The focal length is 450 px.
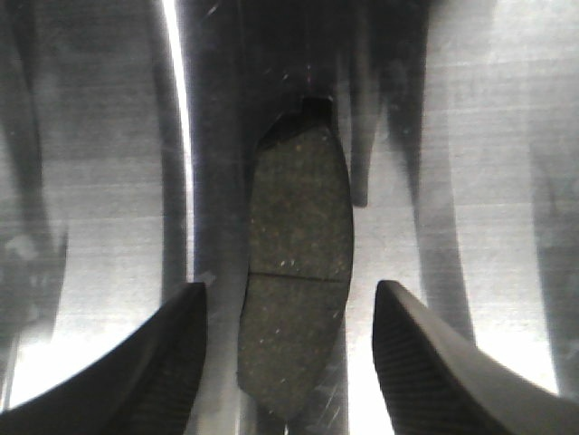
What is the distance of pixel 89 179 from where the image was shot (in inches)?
6.52

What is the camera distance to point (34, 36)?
15.4 cm

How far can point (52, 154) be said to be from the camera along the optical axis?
0.538 ft

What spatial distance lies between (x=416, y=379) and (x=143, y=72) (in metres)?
0.127

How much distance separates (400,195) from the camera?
0.157m

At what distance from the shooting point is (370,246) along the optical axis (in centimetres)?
16.2

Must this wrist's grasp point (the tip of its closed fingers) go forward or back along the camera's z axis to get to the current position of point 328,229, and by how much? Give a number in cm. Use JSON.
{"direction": "forward", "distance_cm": 2.8}

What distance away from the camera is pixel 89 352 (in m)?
0.187

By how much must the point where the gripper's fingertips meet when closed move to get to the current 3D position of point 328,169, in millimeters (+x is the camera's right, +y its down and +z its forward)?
(12, -41, 21)

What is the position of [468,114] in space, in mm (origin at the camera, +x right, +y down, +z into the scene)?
(59, -29, 149)

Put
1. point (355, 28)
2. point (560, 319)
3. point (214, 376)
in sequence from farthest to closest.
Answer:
point (214, 376)
point (560, 319)
point (355, 28)

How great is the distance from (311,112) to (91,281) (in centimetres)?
10.9

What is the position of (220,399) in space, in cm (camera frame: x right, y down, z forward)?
(-2.9, 8.2, 18.9)

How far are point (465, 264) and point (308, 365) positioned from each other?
0.068 meters

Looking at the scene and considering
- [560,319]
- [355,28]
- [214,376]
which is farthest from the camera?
[214,376]

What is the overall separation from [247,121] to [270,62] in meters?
0.021

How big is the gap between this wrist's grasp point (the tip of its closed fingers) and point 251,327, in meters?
0.044

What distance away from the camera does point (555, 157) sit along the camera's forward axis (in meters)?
0.151

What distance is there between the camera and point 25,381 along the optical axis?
0.640ft

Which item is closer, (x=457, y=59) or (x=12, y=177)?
(x=457, y=59)

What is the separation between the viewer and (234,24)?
0.148 metres

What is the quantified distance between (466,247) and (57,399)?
0.137m

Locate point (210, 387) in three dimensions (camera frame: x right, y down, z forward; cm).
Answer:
(-3.3, 7.6, 18.7)

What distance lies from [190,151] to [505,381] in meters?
0.121

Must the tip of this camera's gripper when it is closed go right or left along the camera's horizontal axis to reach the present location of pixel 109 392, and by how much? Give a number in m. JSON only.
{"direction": "left", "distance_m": 0.028}

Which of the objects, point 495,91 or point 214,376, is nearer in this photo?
point 495,91

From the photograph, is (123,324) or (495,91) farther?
(123,324)
